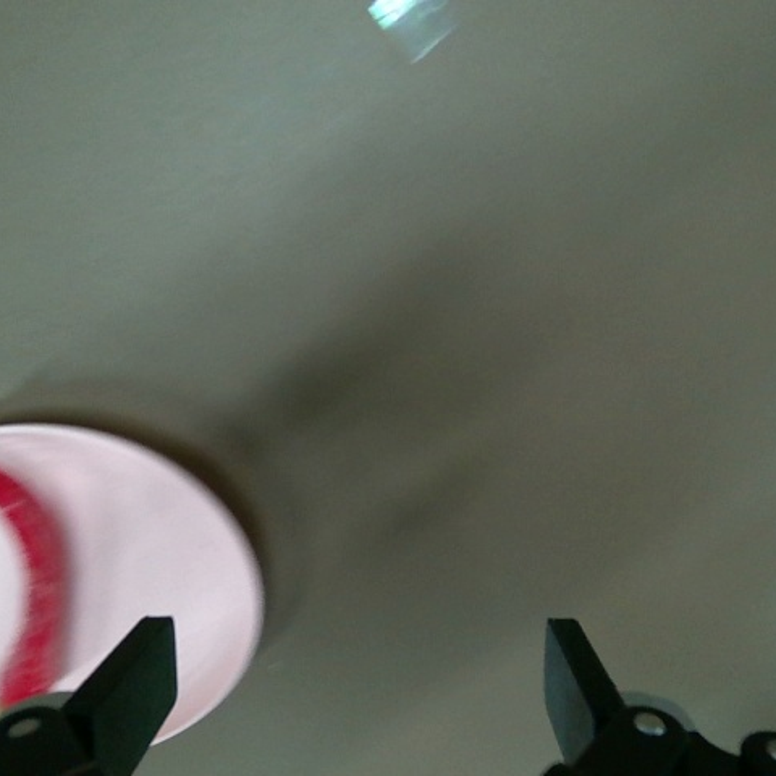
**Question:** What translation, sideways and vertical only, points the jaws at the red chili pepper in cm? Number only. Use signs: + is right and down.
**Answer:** -18.1, 9.5

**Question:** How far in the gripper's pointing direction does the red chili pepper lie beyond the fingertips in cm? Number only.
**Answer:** 14.7

